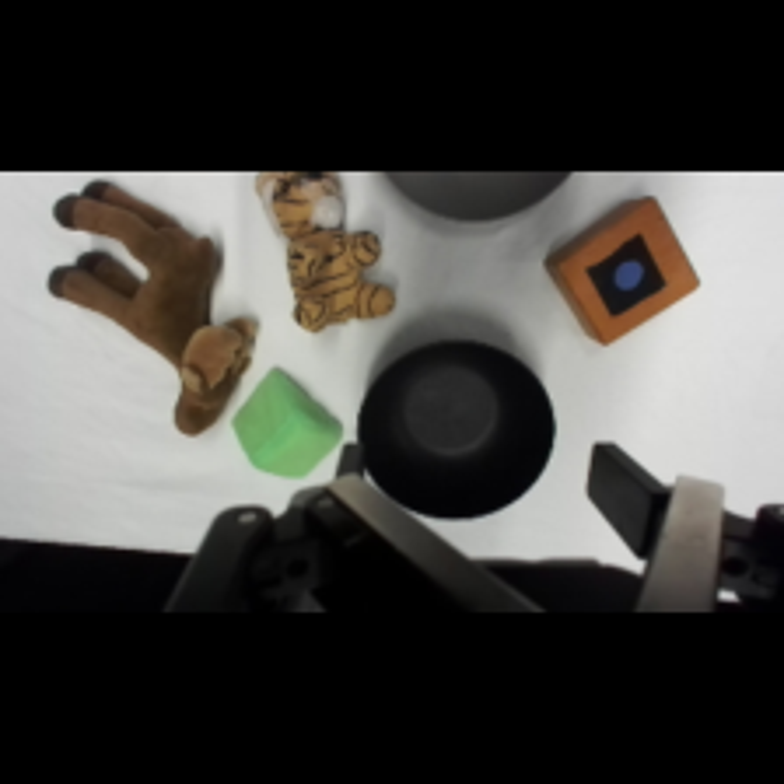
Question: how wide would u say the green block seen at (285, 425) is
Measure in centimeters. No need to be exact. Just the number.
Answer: 10

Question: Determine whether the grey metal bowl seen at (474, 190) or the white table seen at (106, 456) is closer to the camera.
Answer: grey metal bowl

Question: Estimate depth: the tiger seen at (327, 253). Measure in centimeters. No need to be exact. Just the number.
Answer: 35

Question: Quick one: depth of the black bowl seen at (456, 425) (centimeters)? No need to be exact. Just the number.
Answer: 44

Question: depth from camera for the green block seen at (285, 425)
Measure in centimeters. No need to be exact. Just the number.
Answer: 41

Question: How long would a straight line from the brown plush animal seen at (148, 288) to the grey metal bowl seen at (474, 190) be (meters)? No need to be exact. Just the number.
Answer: 0.29

